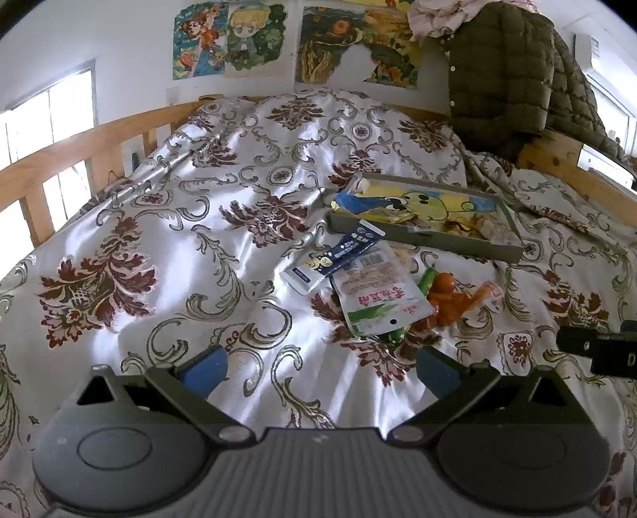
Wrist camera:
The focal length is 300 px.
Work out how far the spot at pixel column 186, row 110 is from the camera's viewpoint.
83.3 cm.
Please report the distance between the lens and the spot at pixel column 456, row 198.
The camera is 64.1 cm from the spot at pixel column 456, row 198.
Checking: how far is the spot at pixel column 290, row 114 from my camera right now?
About 75.9 cm from the camera.
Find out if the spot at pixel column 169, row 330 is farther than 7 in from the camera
Yes.
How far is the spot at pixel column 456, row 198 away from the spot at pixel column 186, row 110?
Roughly 90.6 cm in a straight line.
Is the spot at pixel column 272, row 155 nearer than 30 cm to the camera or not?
No.
